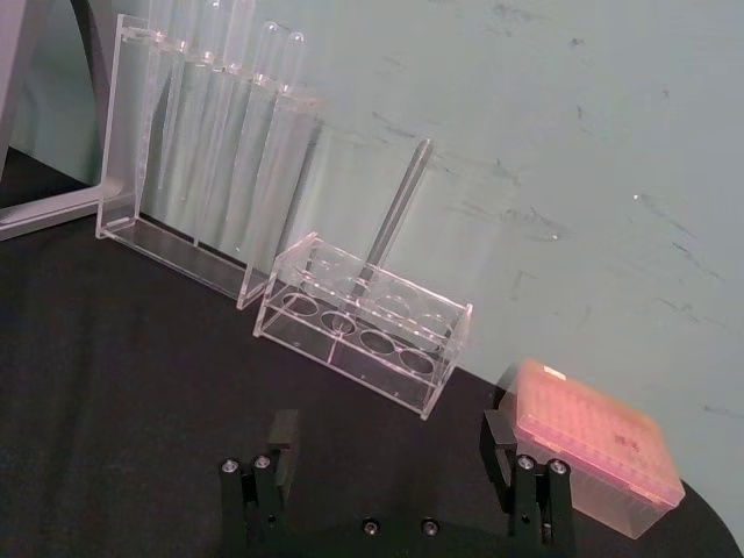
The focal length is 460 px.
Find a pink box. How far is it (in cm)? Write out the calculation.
Location: (626, 485)
Endpoints: (515, 414), (681, 498)
Size in the image = √((681 − 515)² + (498 − 414)²) = 186 px
Actual size ≈ 12.2 cm
Distance from the camera = focal length × actual size ÷ size in the image = 460 × 12.2 ÷ 186 = 30.2 cm
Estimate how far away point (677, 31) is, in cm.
30.1
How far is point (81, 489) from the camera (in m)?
0.227
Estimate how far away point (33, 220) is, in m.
0.381
